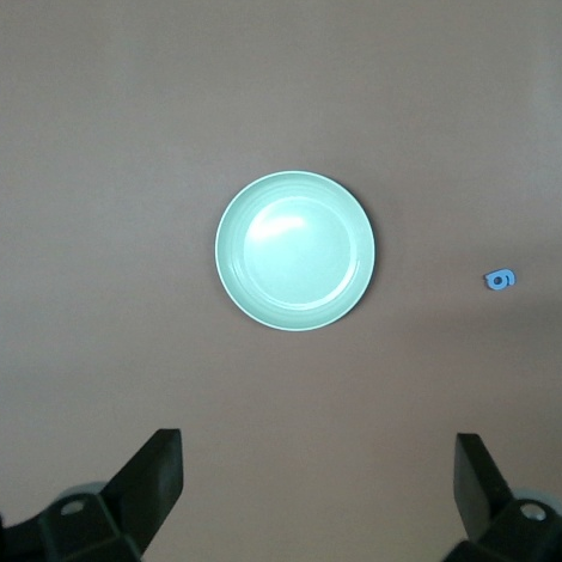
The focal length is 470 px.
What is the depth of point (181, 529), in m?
0.654
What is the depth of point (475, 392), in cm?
61.9
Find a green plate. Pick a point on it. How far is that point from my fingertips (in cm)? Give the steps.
Where the fingertips would meet: at (320, 455), depth ~ 16.4 cm
Green plate: at (295, 250), depth ~ 59.6 cm
Ahead = object depth - fingertip depth = 59.6 - 16.4 = 43.2 cm
Right of the fingertips ~ -5.8 cm
Down from the fingertips ~ -10.0 cm
Distance = sqrt(ahead**2 + right**2 + down**2) = sqrt(43.2**2 + (-5.8)**2 + (-10.0)**2) = 44.7 cm
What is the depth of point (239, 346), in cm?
61.9
